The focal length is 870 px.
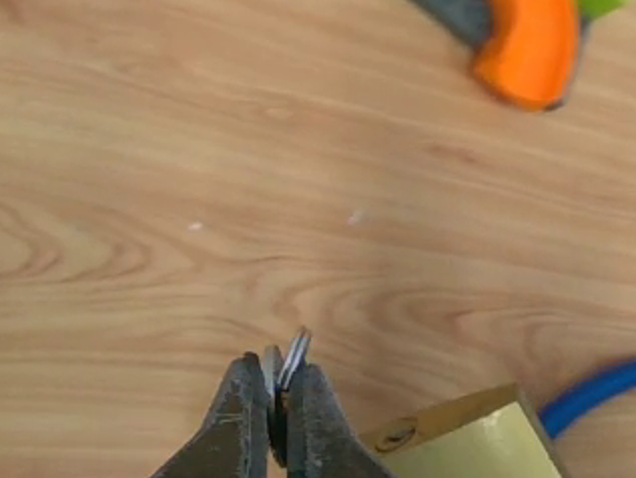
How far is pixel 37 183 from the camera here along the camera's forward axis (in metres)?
0.270

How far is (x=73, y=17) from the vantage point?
0.288 m

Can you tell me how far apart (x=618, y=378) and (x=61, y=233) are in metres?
0.236

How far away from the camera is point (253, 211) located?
1.006ft

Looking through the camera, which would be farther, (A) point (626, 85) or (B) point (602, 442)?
(A) point (626, 85)

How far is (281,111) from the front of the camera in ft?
1.052

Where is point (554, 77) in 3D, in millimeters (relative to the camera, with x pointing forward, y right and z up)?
(359, 96, 65)

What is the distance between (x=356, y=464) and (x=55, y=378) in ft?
0.604

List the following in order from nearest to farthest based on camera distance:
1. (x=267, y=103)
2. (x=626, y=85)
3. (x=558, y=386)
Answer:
(x=267, y=103), (x=558, y=386), (x=626, y=85)

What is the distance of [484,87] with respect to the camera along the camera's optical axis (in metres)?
0.373

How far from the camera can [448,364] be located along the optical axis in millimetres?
337

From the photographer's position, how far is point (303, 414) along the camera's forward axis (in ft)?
0.377

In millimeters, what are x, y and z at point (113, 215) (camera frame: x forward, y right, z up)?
(281, -67, 7)

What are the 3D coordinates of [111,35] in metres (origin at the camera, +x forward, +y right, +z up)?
(0.293, -0.070, 0.068)

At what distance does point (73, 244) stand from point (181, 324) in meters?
0.044

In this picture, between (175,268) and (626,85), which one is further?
(626,85)

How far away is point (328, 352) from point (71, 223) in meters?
0.101

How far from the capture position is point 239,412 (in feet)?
0.376

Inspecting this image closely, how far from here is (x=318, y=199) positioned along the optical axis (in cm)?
32.1

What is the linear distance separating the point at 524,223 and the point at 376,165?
7.6 cm

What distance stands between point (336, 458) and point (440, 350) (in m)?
0.241

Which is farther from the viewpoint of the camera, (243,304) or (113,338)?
(243,304)

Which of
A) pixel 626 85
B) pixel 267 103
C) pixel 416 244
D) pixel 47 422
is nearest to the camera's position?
pixel 47 422
